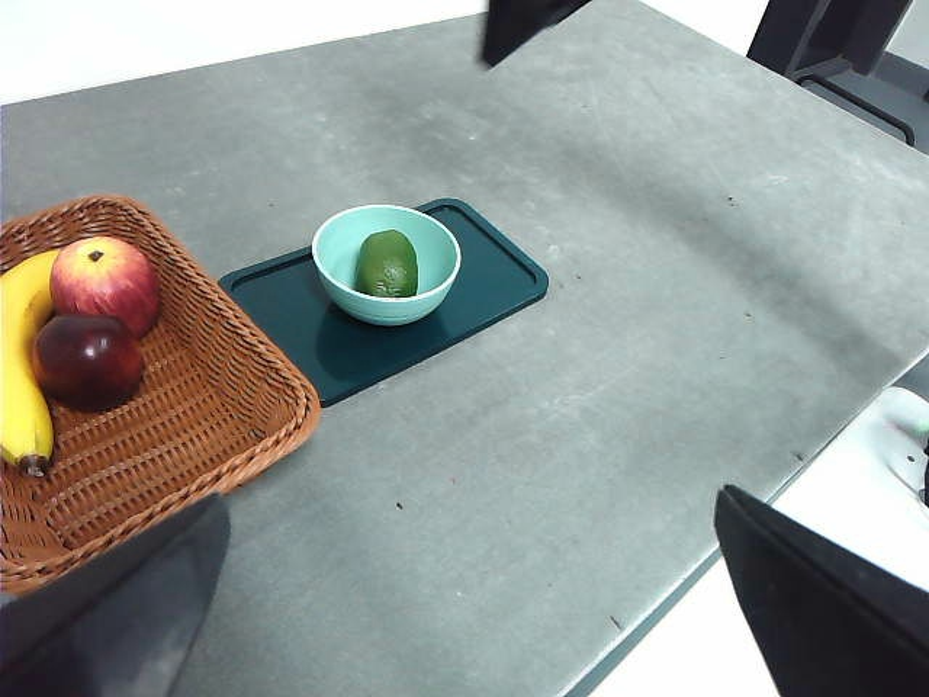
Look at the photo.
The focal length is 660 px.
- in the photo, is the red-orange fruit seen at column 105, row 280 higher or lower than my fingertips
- In the photo, the red-orange fruit seen at column 105, row 280 appears higher than the fingertips.
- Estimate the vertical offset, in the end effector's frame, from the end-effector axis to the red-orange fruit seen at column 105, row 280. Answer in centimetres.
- Shift 4 centimetres down.
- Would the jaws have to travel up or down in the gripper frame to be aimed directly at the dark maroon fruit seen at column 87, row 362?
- Go down.
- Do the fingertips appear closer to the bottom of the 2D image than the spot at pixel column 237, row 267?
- Yep.
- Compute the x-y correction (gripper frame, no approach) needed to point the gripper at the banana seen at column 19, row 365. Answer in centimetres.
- Move 30 centimetres to the left and 9 centimetres down.
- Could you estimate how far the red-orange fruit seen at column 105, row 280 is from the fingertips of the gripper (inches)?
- That's about 17 inches.
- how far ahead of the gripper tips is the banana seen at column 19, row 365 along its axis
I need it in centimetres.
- About 29 centimetres.
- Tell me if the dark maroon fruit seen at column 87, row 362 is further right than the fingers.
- nope
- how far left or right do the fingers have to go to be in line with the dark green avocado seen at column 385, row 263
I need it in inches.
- Maybe 3 inches to the left.
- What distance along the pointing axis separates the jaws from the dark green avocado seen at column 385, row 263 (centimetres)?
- Roughly 43 centimetres.
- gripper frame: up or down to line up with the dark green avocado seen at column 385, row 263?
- It's down.
